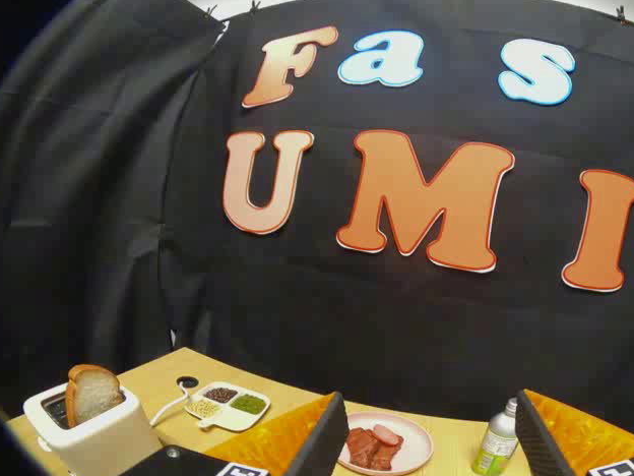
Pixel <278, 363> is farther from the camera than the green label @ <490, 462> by 21 inches.
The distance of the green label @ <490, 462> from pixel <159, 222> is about 46 inches.
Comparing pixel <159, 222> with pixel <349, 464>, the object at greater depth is pixel <159, 222>.
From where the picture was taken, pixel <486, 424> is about 20 inches away.
